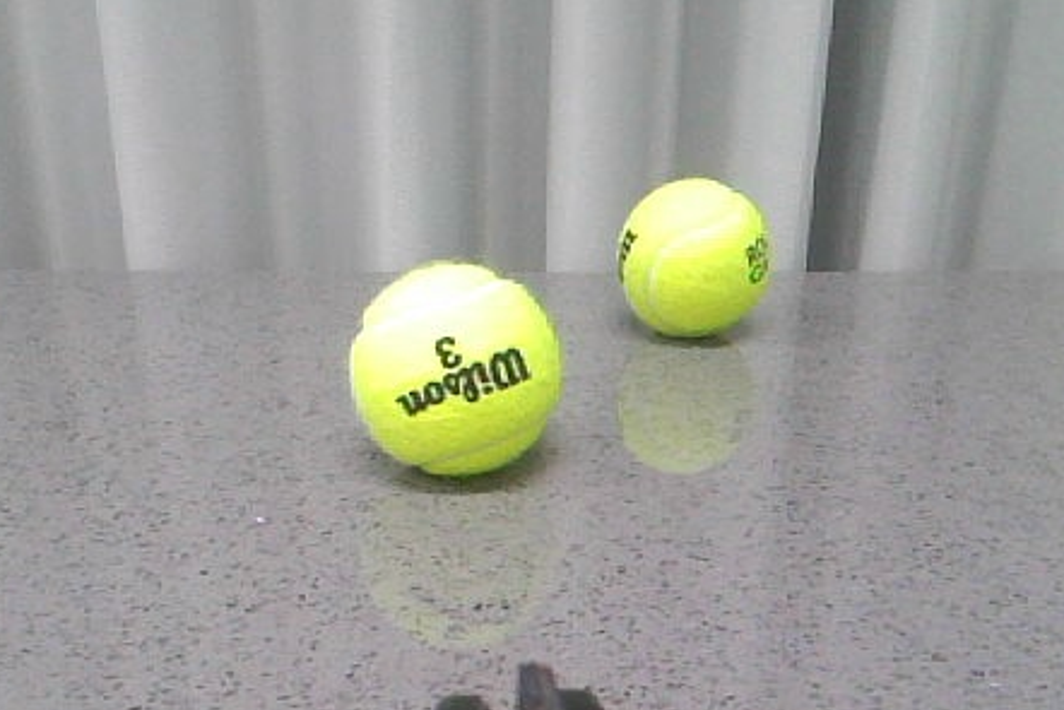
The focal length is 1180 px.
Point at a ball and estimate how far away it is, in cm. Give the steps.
Position in the image: (456, 350)
Edge pixels: (454, 263), (454, 475)
Size in the image = 475 - 263 = 212 px
Real size ≈ 6.5 cm
Distance from the camera = focal length · real size / size in the image = 1180 · 6.5 / 212 = 36.2 cm
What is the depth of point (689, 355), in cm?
50.6
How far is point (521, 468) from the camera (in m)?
0.391
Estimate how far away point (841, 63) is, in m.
0.613
